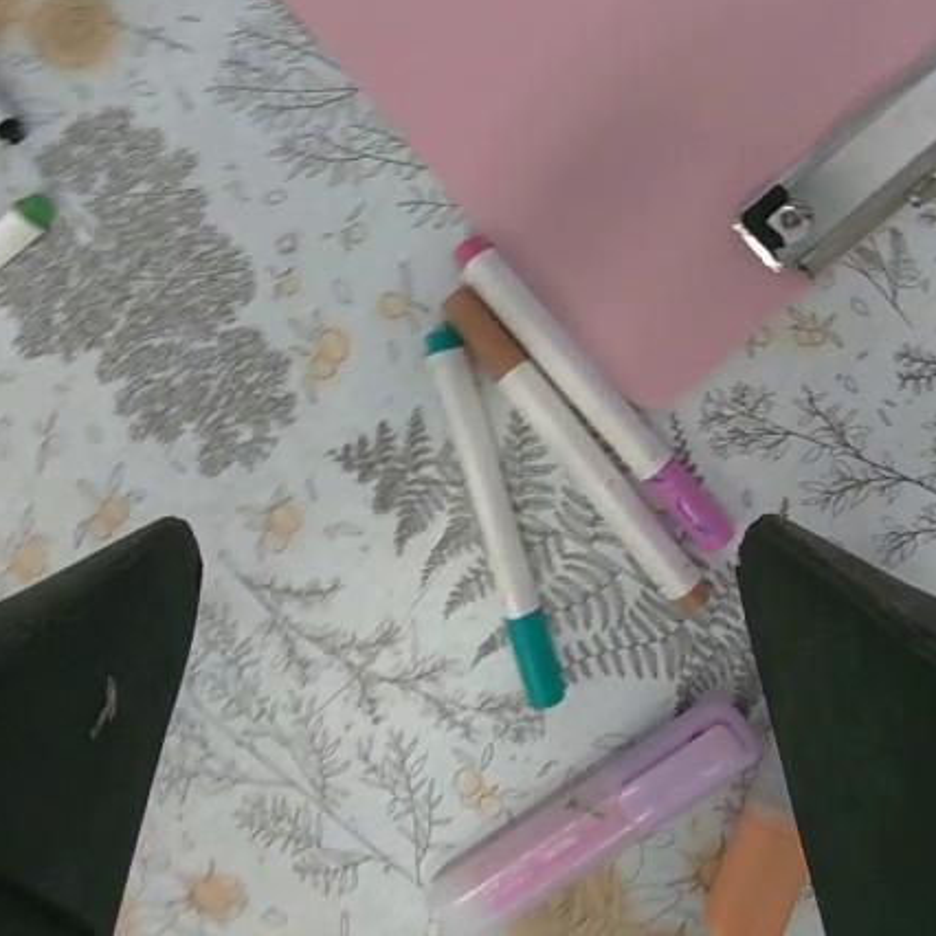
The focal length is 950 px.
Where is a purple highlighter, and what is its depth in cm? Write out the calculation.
Pixel: (596, 816)
Edge pixels: (568, 784), (613, 856)
Apparent size = √((613 - 568)² + (856 - 784)²) = 85 px
Actual size ≈ 2.5 cm
Distance = focal length · actual size / apparent size = 950 · 2.5 / 85 = 27.9 cm
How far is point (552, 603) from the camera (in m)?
0.31
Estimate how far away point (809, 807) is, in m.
0.12
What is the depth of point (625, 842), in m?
0.29
